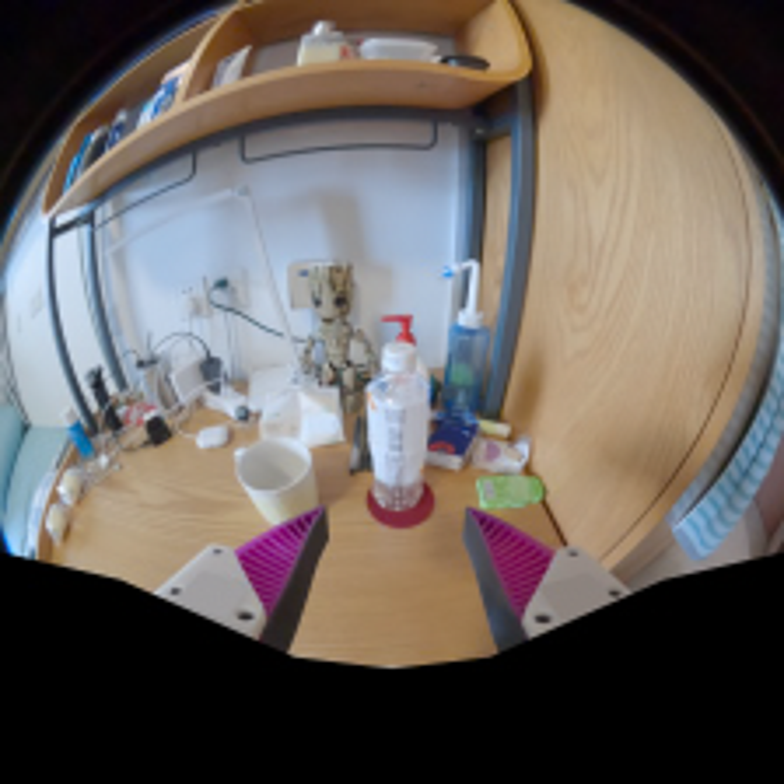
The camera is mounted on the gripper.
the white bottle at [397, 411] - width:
5.2 cm.
